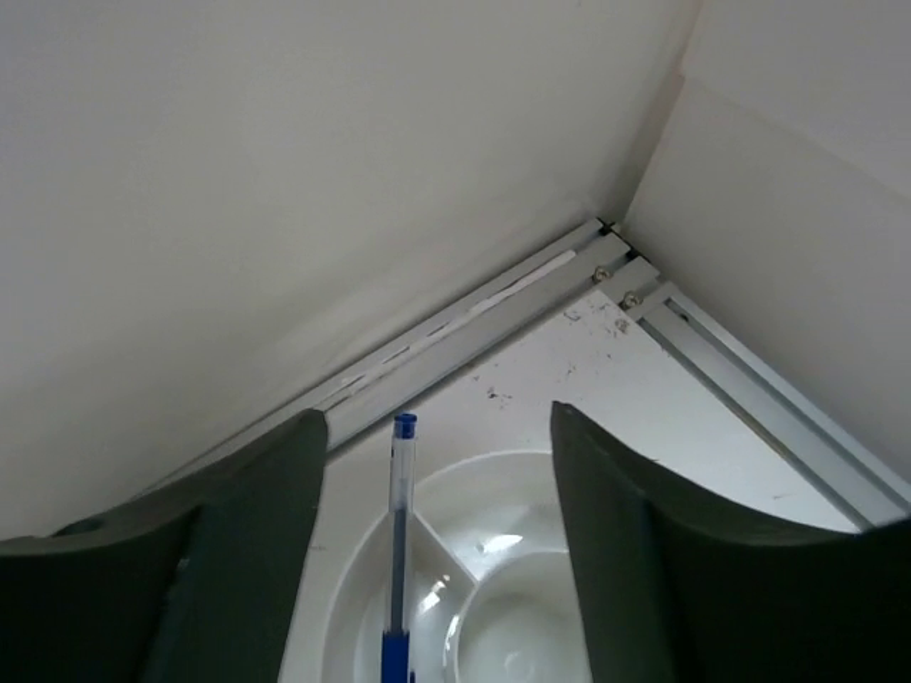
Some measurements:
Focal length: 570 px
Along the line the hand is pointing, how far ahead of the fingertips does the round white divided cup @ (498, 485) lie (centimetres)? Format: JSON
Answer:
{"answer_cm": 1.6}
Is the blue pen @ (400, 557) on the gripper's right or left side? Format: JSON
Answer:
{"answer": "left"}
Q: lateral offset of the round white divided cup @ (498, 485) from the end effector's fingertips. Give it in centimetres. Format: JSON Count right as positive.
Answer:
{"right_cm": 2.1}
